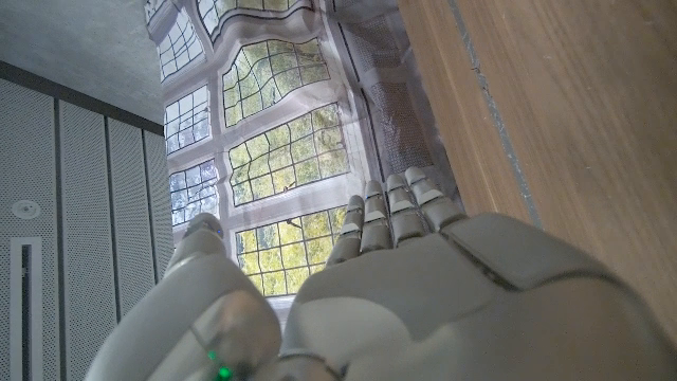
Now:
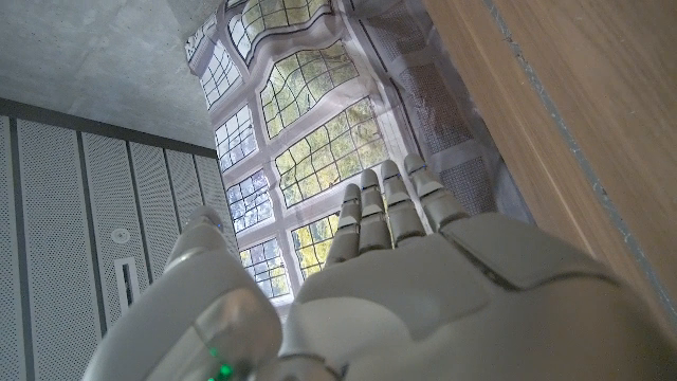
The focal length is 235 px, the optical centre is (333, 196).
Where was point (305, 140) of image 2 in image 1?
[264, 135]
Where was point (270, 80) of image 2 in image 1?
[235, 64]
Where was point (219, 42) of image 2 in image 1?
[183, 10]
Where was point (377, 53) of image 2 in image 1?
[351, 60]
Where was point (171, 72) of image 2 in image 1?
[124, 31]
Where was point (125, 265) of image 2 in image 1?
[26, 245]
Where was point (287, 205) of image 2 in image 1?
[235, 204]
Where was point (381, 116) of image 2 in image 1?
[347, 126]
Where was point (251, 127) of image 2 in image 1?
[207, 111]
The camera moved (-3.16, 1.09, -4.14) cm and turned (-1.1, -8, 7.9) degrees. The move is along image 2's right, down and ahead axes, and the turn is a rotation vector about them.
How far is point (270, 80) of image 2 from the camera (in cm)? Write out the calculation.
In image 1: (235, 64)
Lens distortion: small, but non-square pixels can throw off triangulation
Depth ≈ 74.9 cm
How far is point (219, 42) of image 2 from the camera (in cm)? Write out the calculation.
In image 1: (183, 10)
Lens distortion: small, but non-square pixels can throw off triangulation
Depth ≈ 87.1 cm
